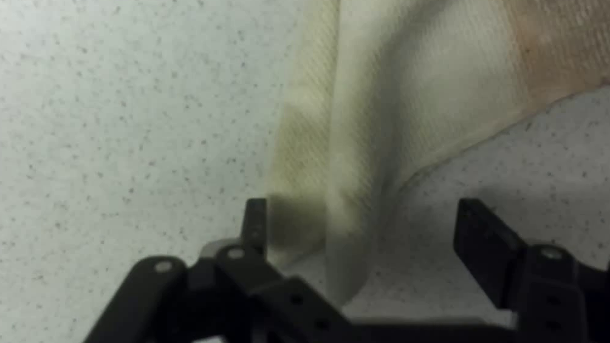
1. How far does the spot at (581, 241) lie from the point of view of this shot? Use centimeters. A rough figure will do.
Looks like 20 cm.
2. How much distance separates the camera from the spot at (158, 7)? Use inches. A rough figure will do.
Somewhere near 6 in.
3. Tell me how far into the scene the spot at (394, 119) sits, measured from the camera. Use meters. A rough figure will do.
0.16 m, roughly.
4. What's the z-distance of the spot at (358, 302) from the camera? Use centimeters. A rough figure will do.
Looks like 21 cm.
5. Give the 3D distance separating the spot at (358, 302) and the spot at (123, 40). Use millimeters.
About 149 mm apart.
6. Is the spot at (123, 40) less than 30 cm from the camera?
yes
